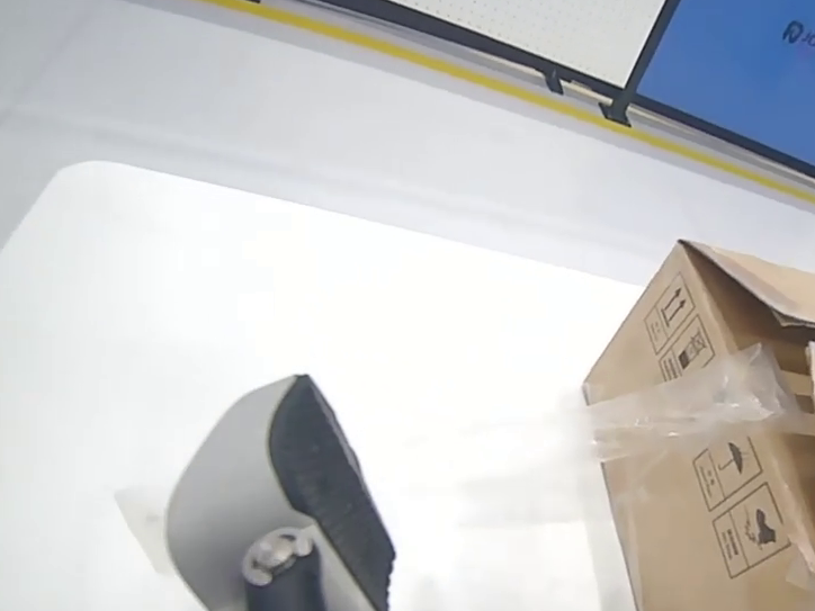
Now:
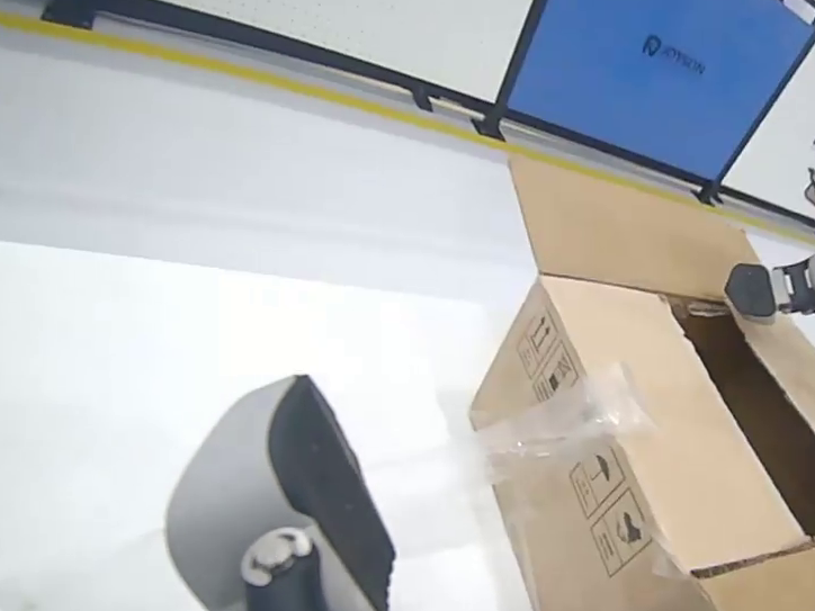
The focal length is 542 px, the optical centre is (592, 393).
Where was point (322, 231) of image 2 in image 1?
[448, 204]
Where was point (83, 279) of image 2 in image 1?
[238, 219]
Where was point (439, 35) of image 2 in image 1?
[576, 17]
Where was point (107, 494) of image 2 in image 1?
hidden
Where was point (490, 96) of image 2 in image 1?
[620, 80]
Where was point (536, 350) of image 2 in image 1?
[667, 324]
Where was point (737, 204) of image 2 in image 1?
out of view
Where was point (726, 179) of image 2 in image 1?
out of view
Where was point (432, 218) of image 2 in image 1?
[553, 199]
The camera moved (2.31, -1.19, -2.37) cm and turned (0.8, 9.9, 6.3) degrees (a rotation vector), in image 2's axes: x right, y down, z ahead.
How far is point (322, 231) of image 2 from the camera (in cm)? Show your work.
In image 1: (448, 204)
Lens distortion: small
With the camera's turn undone = (448, 204) rotated by (-0.8, -9.9, -6.3) degrees = (322, 223)
Shift in y = 223 − 231 = -8 px, too small to triangulate
Depth ≈ 150.4 cm
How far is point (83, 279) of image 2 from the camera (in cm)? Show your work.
In image 1: (238, 219)
Lens distortion: too large to triangulate
Depth ≈ 38.6 cm
